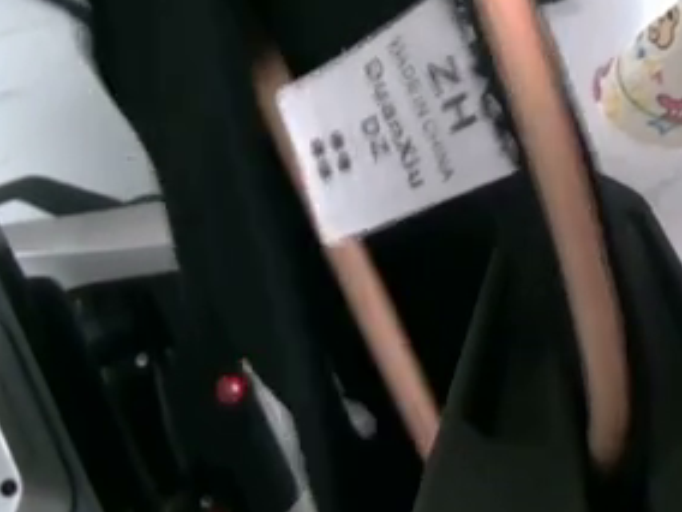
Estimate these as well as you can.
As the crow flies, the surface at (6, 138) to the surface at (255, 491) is six hundred forty-nine millimetres.
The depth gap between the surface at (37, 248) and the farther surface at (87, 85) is three hundred millimetres.
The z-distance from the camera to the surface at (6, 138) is one thousand one hundred eighty-four millimetres.
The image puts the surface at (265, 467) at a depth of eight hundred forty-six millimetres.
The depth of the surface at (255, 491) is eight hundred thirty-nine millimetres.
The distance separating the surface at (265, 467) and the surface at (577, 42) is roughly eight hundred twenty-three millimetres.
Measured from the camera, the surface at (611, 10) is one thousand two hundred thirty-two millimetres away.
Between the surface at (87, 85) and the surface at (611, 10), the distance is eight hundred eighteen millimetres.
